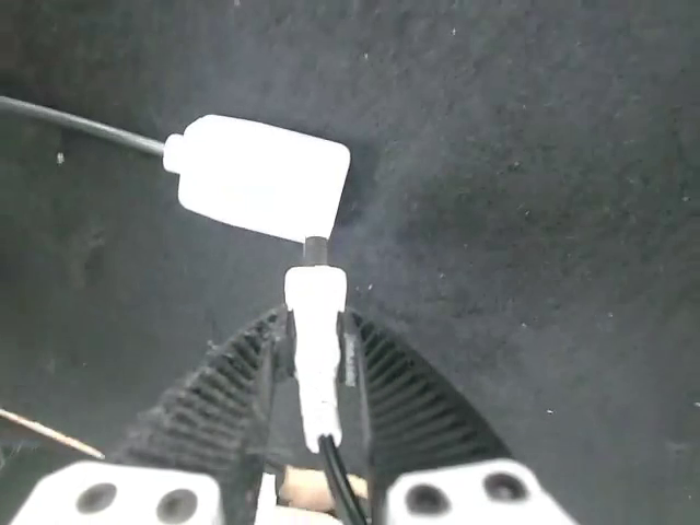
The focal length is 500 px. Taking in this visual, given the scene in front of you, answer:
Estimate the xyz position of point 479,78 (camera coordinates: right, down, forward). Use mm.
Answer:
(42, -54, 153)

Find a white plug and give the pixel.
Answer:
(315,293)

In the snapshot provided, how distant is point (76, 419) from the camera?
21.7 cm

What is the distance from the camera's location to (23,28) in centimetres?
15.0

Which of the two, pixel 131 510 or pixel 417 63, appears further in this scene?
pixel 417 63

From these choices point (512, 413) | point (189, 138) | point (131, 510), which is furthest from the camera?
point (512, 413)

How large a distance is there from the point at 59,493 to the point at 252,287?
115 millimetres

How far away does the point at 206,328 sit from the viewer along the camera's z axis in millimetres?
195

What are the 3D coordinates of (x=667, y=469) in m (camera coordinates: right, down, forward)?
(0.143, 0.095, 0.219)

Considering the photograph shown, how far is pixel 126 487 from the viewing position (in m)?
0.075

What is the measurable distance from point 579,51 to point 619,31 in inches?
0.48

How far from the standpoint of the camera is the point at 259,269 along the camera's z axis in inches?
7.20

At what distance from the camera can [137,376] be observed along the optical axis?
0.206 m

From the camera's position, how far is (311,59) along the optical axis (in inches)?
5.97

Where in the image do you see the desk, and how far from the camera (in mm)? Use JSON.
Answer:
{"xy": [547, 164], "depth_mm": 163}

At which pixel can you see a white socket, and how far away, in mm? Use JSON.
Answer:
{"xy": [260, 178], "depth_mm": 148}

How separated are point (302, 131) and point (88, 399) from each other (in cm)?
14.8

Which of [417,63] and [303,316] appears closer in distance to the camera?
[303,316]

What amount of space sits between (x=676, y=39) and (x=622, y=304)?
0.297ft

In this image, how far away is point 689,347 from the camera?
19.2 centimetres
